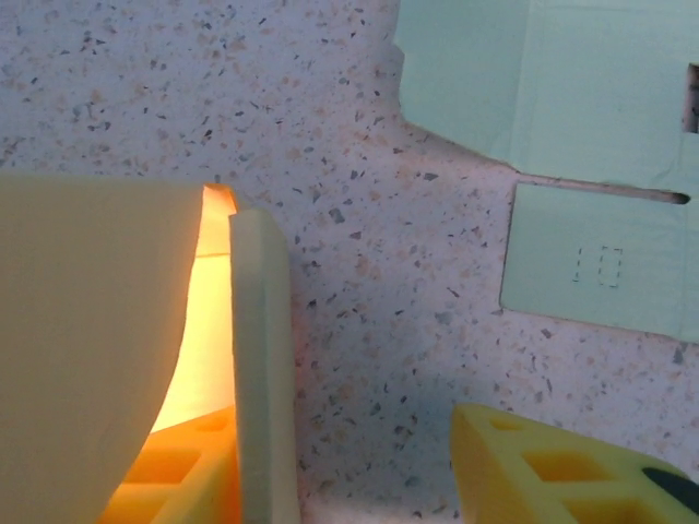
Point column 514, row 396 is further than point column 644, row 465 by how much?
48 mm

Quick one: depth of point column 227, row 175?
122 mm

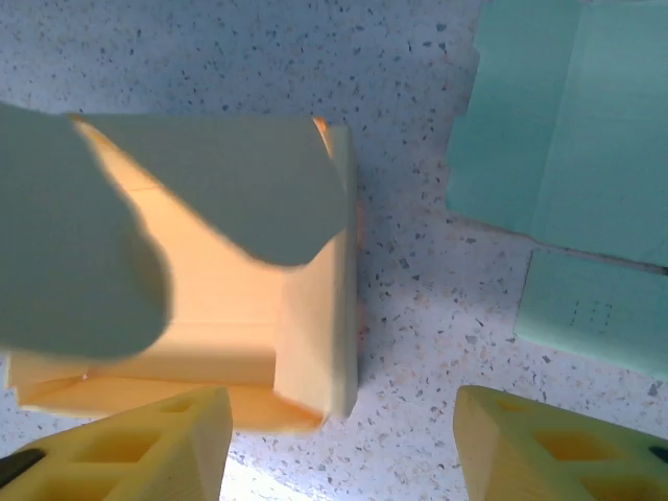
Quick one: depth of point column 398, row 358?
169 mm

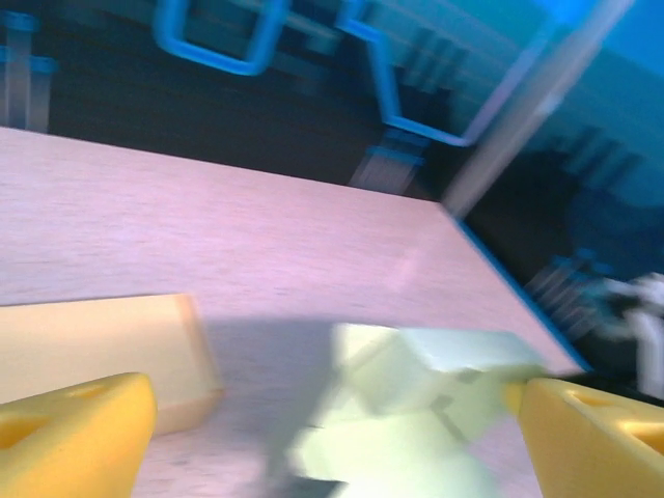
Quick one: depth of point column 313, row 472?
256 mm

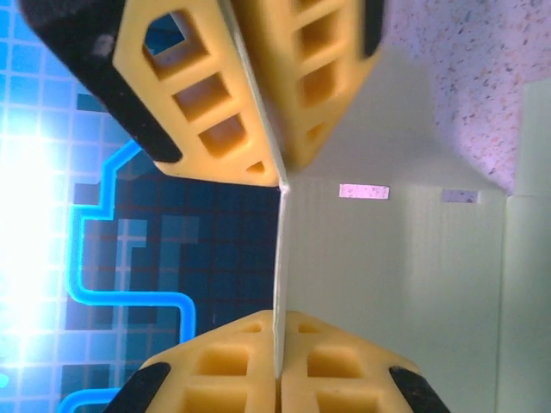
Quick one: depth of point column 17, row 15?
392 mm

